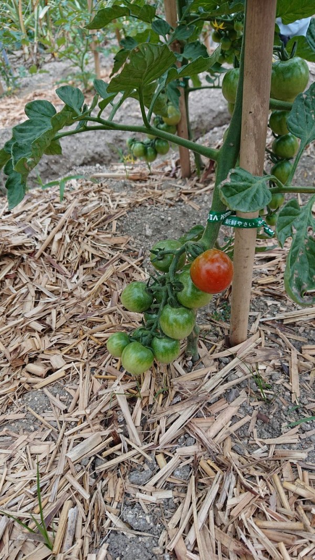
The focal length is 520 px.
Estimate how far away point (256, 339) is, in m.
0.504
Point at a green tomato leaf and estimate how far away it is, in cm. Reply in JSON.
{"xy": [143, 67], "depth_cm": 35.4}
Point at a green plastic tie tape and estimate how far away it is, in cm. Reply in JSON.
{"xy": [239, 221], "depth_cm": 38.9}
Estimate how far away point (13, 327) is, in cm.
54.8
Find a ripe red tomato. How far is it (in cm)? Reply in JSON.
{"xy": [212, 271], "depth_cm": 35.6}
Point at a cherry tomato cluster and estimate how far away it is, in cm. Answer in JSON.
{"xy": [168, 302], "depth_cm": 39.6}
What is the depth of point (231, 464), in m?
0.411
